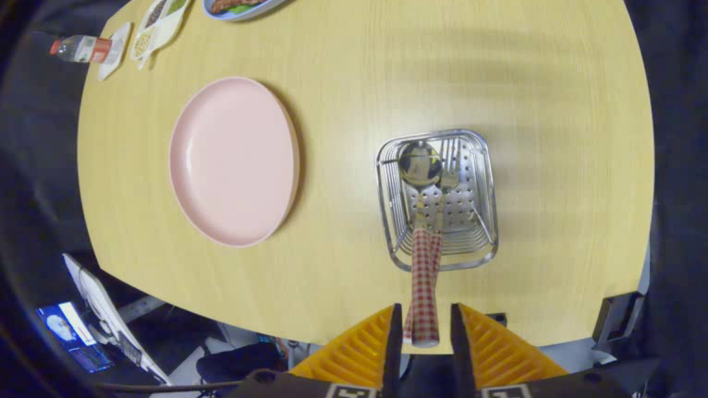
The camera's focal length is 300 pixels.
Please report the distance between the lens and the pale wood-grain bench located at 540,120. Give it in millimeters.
233mm.
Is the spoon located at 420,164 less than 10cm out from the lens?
No.
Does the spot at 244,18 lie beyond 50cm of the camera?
No.
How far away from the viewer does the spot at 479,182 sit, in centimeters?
26cm.
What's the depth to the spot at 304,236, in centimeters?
33cm.
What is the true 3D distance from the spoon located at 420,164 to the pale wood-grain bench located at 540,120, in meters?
0.13m.
